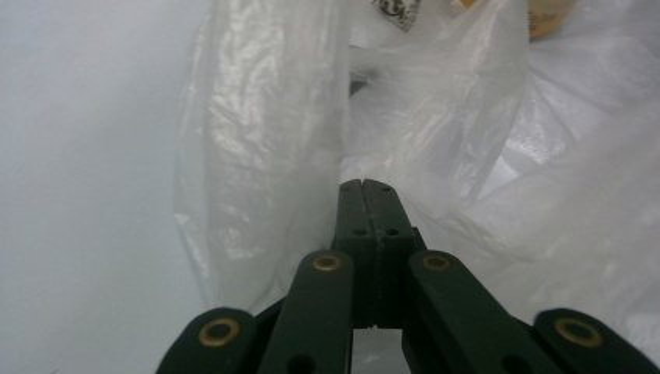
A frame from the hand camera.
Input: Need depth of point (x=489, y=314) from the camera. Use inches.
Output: 2.2 inches
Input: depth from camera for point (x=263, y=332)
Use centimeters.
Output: 6.1 centimeters
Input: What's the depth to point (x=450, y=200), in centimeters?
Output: 16.0 centimeters
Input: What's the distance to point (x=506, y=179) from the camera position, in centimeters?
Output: 16.6 centimeters
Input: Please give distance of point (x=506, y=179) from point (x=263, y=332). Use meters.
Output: 0.147 meters
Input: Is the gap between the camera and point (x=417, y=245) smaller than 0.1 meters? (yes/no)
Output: Yes
